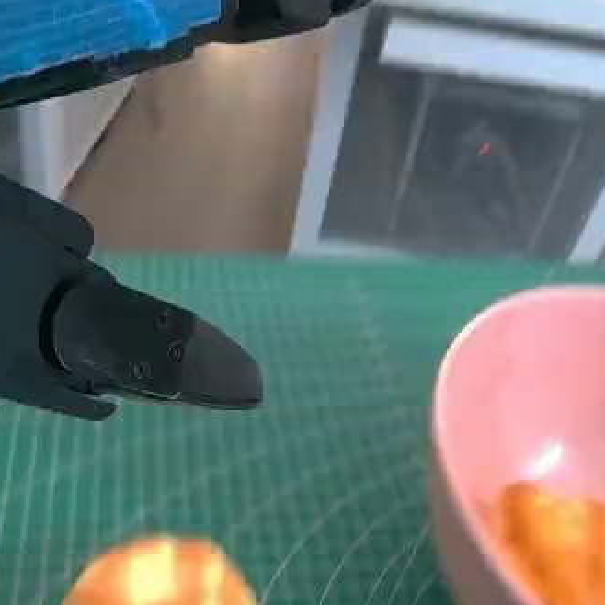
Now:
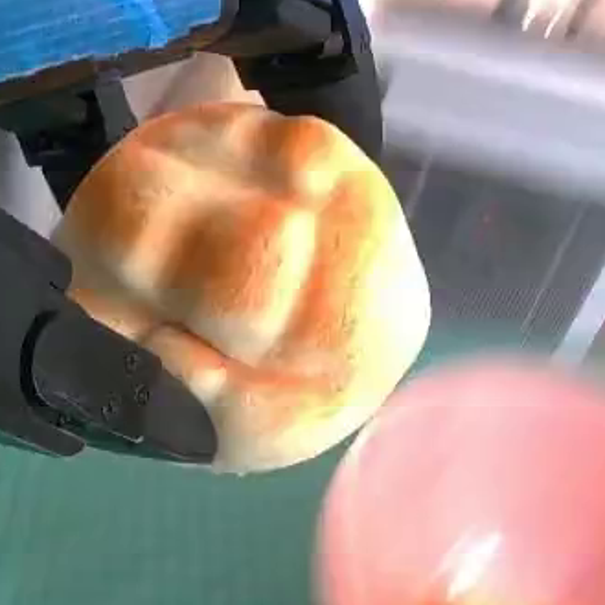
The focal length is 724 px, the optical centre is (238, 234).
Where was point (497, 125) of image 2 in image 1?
[495, 56]
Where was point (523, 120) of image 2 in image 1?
[519, 49]
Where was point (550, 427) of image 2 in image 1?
[594, 336]
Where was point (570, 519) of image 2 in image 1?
out of view
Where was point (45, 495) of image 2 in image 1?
[147, 440]
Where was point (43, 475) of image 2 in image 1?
[141, 423]
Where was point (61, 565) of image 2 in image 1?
[174, 498]
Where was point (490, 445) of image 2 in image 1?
[542, 357]
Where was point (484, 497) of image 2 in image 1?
[539, 402]
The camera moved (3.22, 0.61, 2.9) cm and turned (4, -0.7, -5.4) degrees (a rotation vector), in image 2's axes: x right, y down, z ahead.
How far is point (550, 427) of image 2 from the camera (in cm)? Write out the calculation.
In image 1: (594, 336)
Lens distortion: small
Without the rotation = (594, 336) rotated by (-4, 0.7, 5.4) degrees = (596, 423)
Shift in x = 596 - 550 = 46 px
Pixels from centre = 596 - 238 = 358 px
Depth = (focal length * move right - pixels from centre * move ahead) / shift = (724 * 3.22 - 358 * 2.9) / 46 = (2331.28 - 1038.2) / 46 = 1293.08 / 46 = 28.1 cm
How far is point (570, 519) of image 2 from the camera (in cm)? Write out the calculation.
In image 1: out of view, so can't triangulate
Depth by eye ~ 28.7 cm
